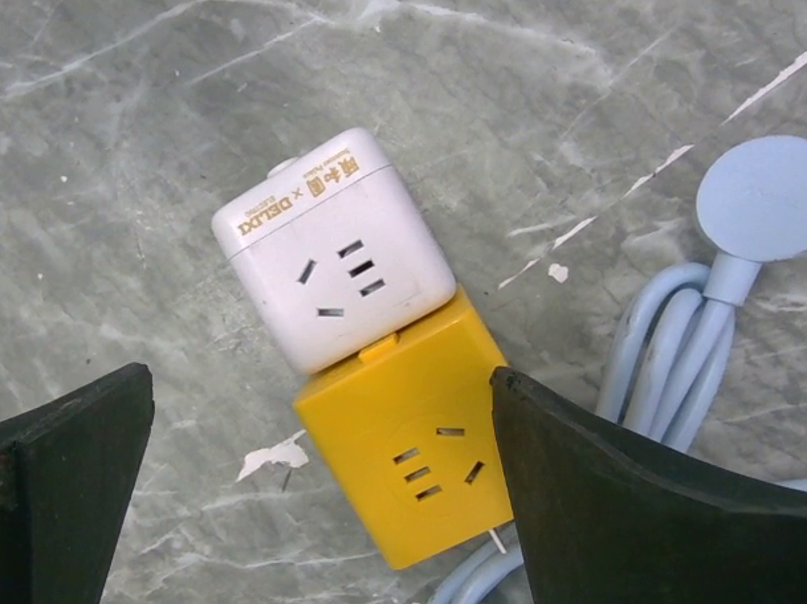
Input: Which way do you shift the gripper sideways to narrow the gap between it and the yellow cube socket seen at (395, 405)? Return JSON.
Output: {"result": "right"}
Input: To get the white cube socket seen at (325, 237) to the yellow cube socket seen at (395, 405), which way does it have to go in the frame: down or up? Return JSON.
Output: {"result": "down"}
